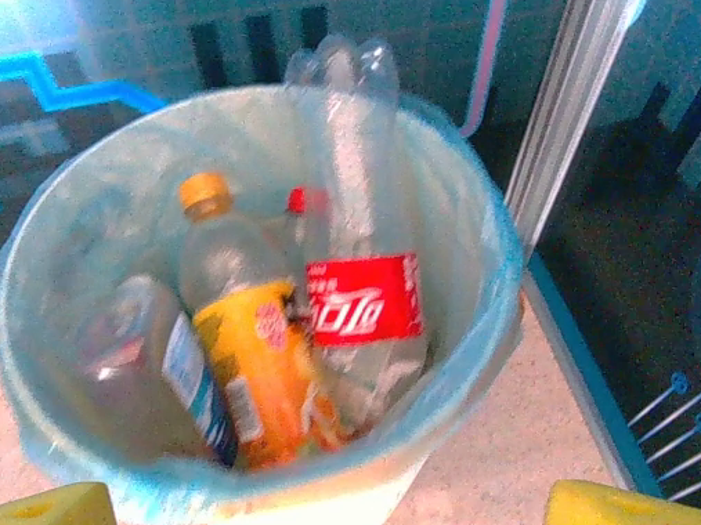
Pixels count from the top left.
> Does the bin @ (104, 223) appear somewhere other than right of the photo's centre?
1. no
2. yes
2. yes
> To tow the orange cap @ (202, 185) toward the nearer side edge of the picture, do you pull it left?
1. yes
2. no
1. yes
